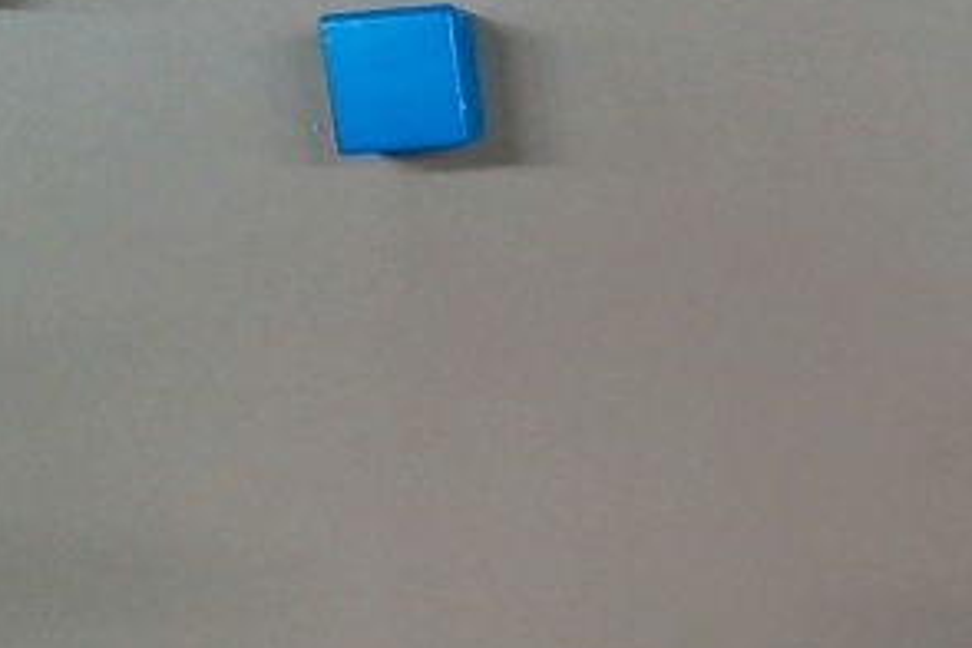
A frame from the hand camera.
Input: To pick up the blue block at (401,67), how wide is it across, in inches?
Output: I'd say 2.1 inches.
